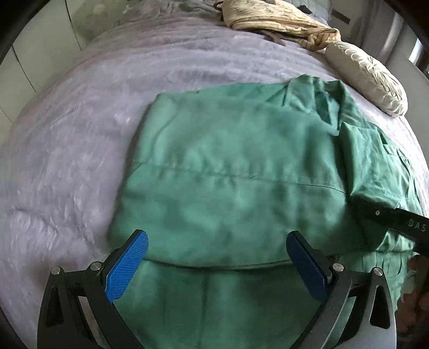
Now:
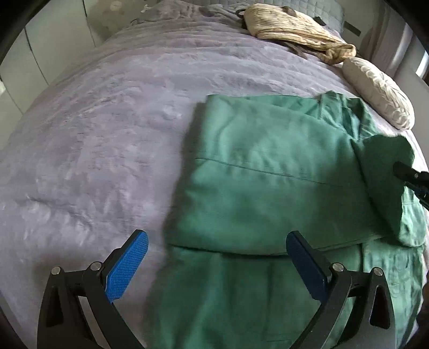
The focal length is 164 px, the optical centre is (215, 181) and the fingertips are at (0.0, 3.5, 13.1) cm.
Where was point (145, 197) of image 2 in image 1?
[93, 204]
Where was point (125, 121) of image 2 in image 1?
[83, 131]
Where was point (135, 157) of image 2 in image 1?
[87, 166]
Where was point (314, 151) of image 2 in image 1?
[271, 144]
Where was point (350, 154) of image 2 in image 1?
[324, 144]
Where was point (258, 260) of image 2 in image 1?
[191, 270]
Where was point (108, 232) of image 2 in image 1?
[68, 236]
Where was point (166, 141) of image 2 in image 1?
[114, 148]
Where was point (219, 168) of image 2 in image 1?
[152, 172]
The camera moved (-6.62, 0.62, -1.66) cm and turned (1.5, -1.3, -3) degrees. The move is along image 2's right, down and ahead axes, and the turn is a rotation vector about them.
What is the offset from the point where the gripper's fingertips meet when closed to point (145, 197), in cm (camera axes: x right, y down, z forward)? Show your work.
In image 1: (93, 204)
Lens distortion: too large to triangulate
Estimated depth ≈ 18.1 cm
Right of the camera ≈ -8.3 cm
Down from the camera ≈ 1.9 cm
Offset = (right, down, depth) − fingertips = (-8.3, 1.9, 18.1) − (0.0, 3.5, 13.1) = (-8.3, -1.6, 5.0) cm
Is that point where the fingertips would close? no
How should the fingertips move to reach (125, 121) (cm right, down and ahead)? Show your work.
In image 1: (83, 131)
Lens distortion: too large to triangulate
Estimated depth ≈ 22.2 cm
Right of the camera ≈ -14.5 cm
Down from the camera ≈ -9.5 cm
Offset = (right, down, depth) − fingertips = (-14.5, -9.5, 22.2) − (0.0, 3.5, 13.1) = (-14.5, -13.0, 9.1) cm
Is that point where the fingertips would close? no
